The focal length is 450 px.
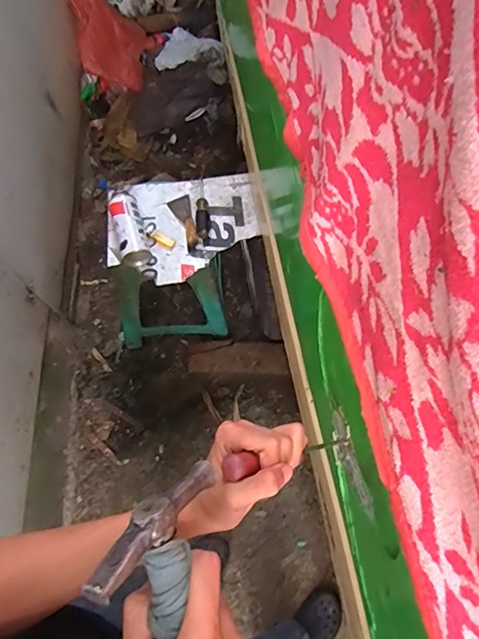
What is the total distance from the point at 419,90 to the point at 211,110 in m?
1.520

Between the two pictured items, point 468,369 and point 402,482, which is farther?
point 402,482

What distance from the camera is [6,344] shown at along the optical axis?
1.028 meters

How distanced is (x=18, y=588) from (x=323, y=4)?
56.7 centimetres

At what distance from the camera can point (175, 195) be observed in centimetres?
111.2

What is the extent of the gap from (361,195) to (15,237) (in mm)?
1014

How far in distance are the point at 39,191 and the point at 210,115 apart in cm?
71.2

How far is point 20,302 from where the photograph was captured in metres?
1.133

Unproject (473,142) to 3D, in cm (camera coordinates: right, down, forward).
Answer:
(10.9, -8.3, 20.3)

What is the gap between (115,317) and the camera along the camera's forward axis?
1.485m

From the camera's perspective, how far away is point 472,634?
329 mm

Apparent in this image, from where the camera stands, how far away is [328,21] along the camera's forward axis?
396mm

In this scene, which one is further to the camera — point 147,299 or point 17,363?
point 147,299

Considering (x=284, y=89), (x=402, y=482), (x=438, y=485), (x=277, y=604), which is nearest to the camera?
(x=438, y=485)

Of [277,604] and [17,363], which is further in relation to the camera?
[277,604]

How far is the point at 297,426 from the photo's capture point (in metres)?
0.421

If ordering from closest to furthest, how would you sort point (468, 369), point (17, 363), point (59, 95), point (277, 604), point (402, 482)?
1. point (468, 369)
2. point (402, 482)
3. point (17, 363)
4. point (277, 604)
5. point (59, 95)

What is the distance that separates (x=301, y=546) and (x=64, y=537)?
986mm

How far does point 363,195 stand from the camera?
0.375 meters

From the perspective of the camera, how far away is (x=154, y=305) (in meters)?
1.545

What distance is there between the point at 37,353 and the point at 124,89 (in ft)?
3.415

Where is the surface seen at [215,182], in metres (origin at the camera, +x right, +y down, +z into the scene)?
(-0.059, -0.341, 1.120)

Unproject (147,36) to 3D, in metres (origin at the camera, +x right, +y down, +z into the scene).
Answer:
(-0.337, -1.053, 1.658)
